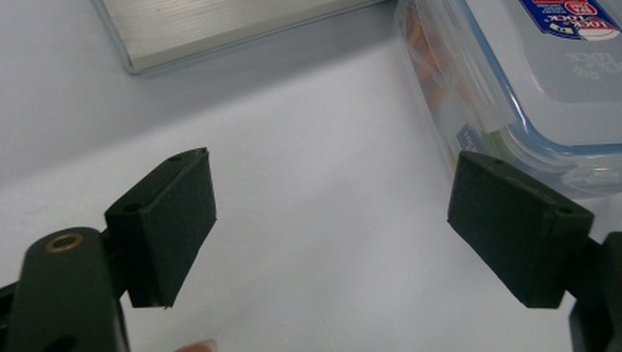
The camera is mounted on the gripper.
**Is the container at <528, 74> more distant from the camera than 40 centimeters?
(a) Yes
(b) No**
b

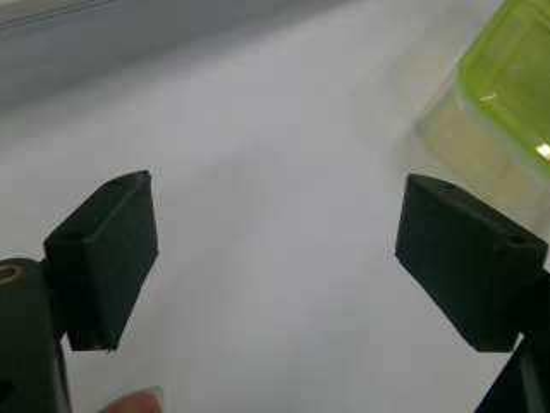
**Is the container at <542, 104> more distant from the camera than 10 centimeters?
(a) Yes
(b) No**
a

